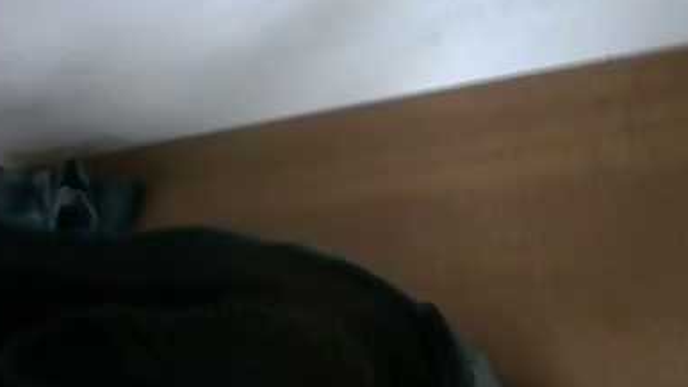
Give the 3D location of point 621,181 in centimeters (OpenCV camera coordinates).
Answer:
(29.9, -1.3, 58.8)

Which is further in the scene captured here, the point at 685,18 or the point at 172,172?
the point at 172,172

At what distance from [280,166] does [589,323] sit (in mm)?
444

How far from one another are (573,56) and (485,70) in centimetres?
10.7

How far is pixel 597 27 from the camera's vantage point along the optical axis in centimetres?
61.9

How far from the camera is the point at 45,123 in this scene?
90.9 cm

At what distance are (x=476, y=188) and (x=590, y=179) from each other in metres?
0.13

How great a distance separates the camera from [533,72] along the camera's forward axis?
0.70m

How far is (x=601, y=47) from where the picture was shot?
2.113 feet

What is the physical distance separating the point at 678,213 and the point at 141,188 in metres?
0.71

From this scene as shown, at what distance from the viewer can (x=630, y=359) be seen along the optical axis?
0.51 metres

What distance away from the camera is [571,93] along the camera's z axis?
65.9cm

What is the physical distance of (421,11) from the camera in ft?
2.06

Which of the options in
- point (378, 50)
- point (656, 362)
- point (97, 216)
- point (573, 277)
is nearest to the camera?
point (656, 362)

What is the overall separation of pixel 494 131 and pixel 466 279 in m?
0.19

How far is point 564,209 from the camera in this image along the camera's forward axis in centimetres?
60.2

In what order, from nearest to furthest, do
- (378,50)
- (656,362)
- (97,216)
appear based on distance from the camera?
1. (656,362)
2. (378,50)
3. (97,216)

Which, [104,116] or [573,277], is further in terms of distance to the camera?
[104,116]

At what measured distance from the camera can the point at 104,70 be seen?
2.563 feet

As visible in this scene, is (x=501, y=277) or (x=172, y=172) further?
(x=172, y=172)

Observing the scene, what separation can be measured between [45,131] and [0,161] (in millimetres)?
155

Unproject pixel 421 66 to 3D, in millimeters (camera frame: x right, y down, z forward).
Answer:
(99, -159, 712)

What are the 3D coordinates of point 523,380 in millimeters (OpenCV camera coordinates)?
(174, 181, 548)
